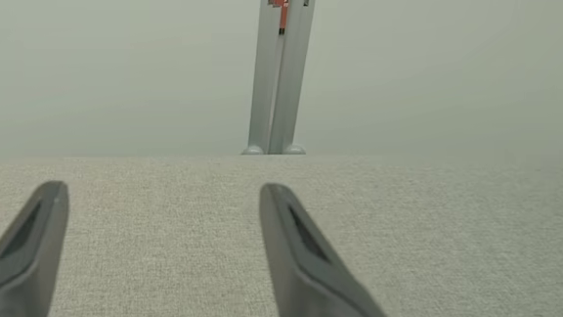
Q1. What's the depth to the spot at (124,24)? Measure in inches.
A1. It's about 26.7 inches away.

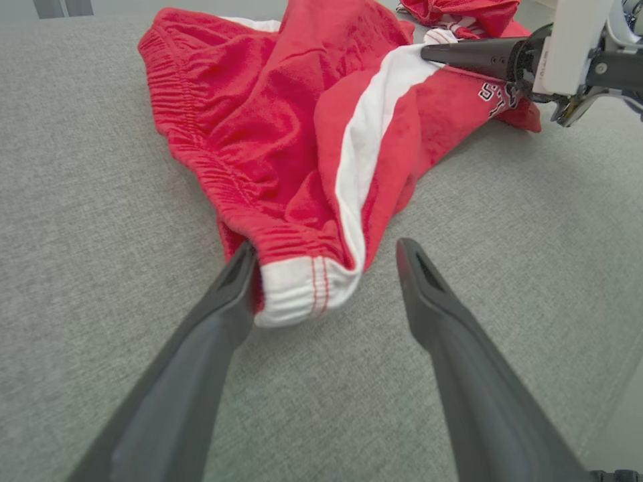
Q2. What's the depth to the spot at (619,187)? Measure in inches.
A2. It's about 10.0 inches away.

